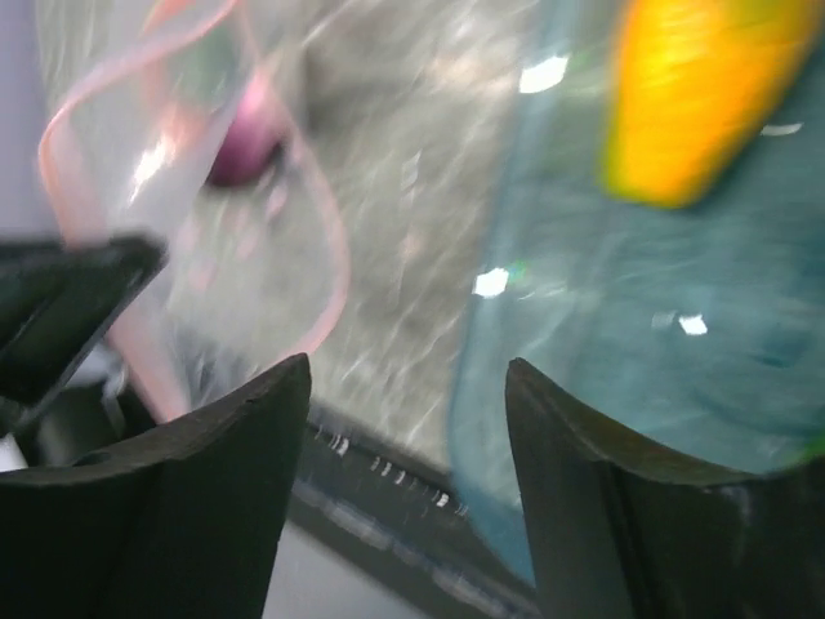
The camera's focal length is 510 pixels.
Robot, how far are your fingertips from the orange-yellow fruit in centimeters? A rough figure will do.
15
